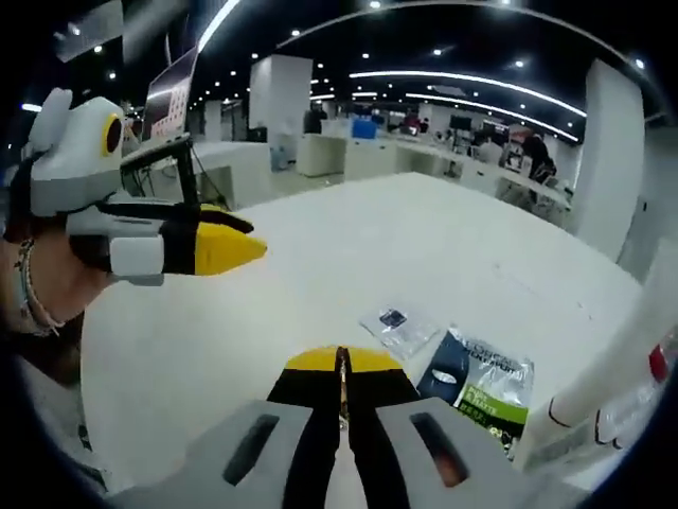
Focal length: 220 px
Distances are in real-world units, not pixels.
**Quick check: how far is the point at 218,113 from the point at 332,180? Reply in plain English.**
Best guess: 3.33 metres.

**Does the camera see the point at 332,180 from a shorter distance than the point at 530,271?**
No.

**Please tell me the depth of the point at 352,86 as seen from the camera. Reply in plain English.**
4.62 metres or so.

**How far does the point at 185,343 sit from the point at 530,271? Reply in plain English.**
Just about 0.54 metres.

**distance from camera to the point at 185,343? Reply in plain English.**
It's about 0.18 metres away.

